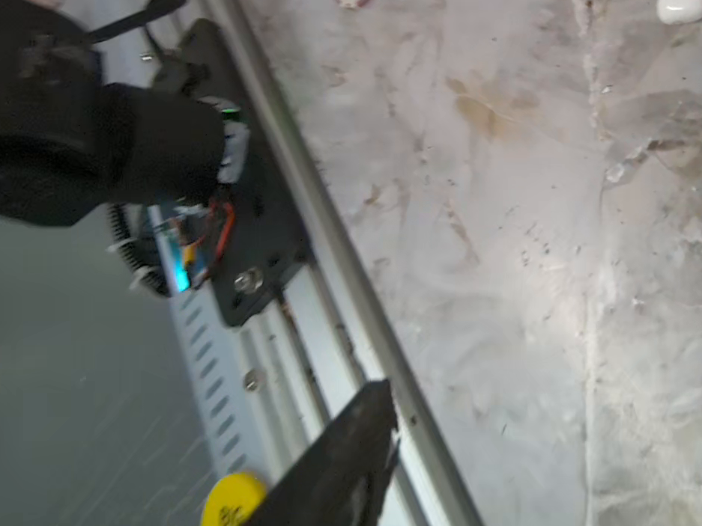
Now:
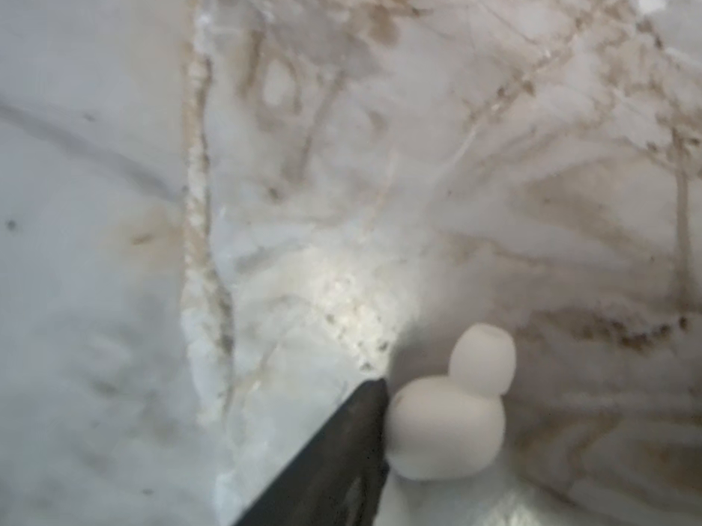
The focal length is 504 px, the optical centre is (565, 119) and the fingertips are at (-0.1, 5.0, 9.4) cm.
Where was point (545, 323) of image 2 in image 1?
out of view
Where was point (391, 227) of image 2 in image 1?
out of view
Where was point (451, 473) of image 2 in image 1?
[686, 20]
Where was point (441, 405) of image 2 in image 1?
out of view
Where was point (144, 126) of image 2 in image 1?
out of view
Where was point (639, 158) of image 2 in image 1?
out of view
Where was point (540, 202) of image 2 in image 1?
out of view
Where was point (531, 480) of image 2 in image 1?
out of view
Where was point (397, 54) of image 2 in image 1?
out of view
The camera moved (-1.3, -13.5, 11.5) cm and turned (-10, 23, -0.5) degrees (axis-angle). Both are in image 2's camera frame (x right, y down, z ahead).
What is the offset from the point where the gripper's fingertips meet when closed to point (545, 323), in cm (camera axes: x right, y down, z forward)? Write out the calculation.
In image 1: out of view, so can't triangulate
Estimated depth ≈ 9.9 cm
Right of the camera ≈ -0.4 cm
Down from the camera ≈ 3.8 cm
From the fingertips = (right, down, depth) - fingertips = (-0.4, 3.8, 9.9) - (-0.1, 5.0, 9.4) = (-0.3, -1.2, 0.5) cm
Is that point where the fingertips would close? maybe
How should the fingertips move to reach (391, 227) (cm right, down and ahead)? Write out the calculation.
In image 1: out of view, so can't triangulate
Estimated depth ≈ 10.0 cm
Right of the camera ≈ -3.4 cm
Down from the camera ≈ 2.0 cm
From the fingertips = (right, down, depth) - fingertips = (-3.4, 2.0, 10.0) - (-0.1, 5.0, 9.4) = (-3.3, -3.0, 0.6) cm
Is that point where the fingertips would close? no
